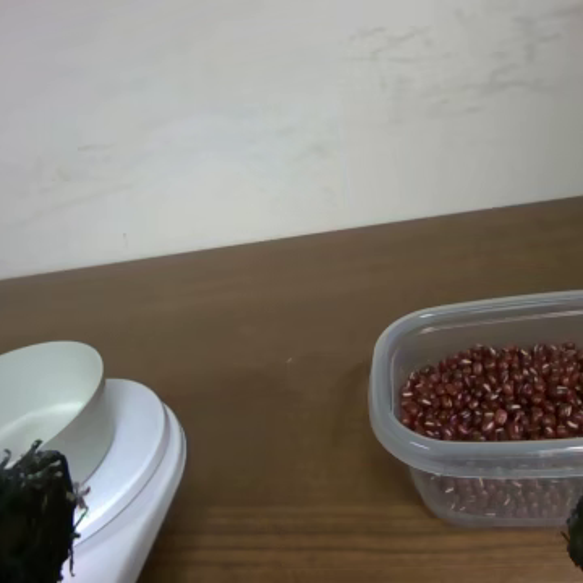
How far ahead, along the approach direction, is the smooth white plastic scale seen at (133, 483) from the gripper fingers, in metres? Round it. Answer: 0.14 metres
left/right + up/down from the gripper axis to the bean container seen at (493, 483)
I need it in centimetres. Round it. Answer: 7 centimetres to the right, then 10 centimetres down
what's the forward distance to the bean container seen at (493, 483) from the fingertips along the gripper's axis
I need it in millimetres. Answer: 103 millimetres
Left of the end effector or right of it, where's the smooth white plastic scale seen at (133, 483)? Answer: Left
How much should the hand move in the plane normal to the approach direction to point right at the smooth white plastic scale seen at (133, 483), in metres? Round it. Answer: 0.11 metres to the left, then 0.14 metres down
